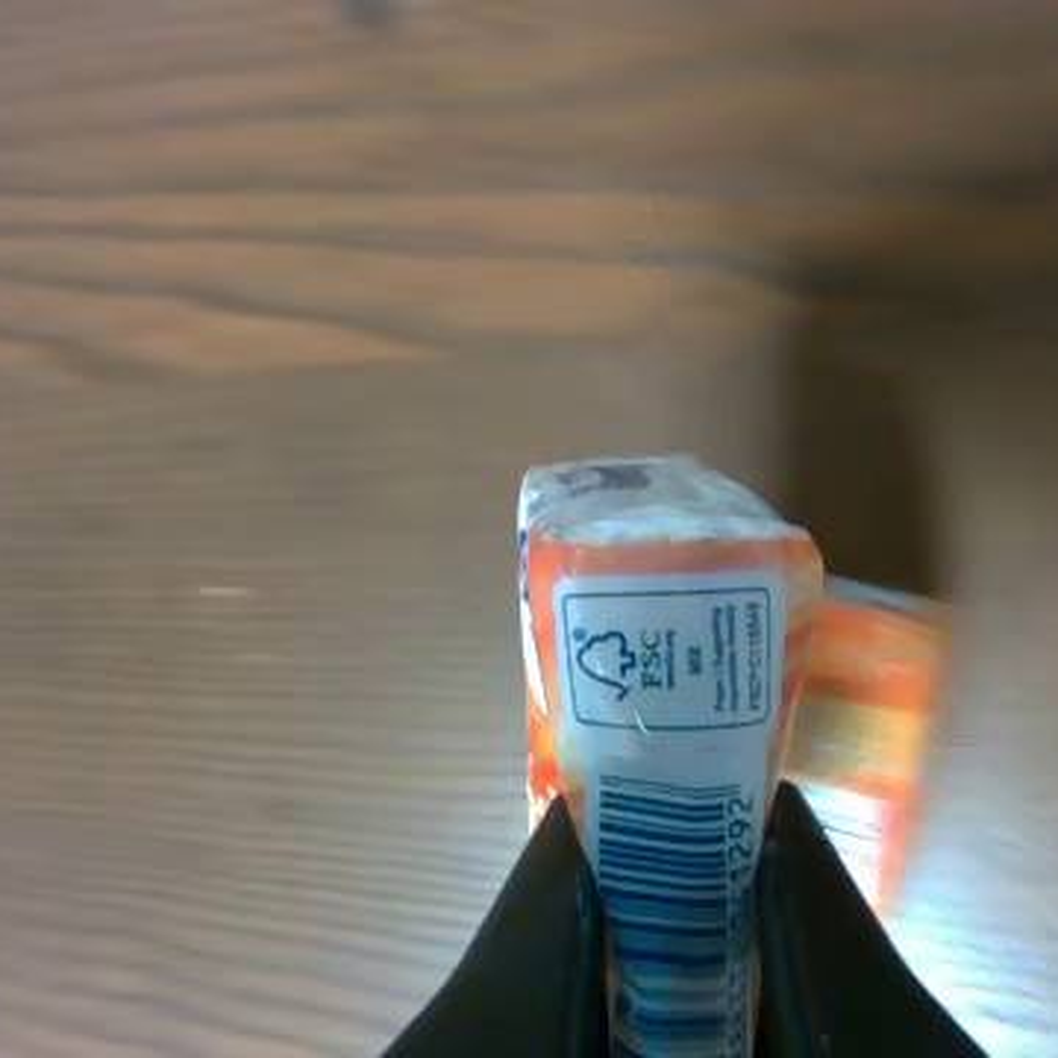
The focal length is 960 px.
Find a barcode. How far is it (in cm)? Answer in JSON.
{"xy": [680, 836], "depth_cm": 7.2}
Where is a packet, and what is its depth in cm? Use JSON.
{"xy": [665, 571], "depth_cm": 7.1}
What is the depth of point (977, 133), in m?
0.182
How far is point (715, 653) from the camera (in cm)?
7.1
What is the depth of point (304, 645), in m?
0.221
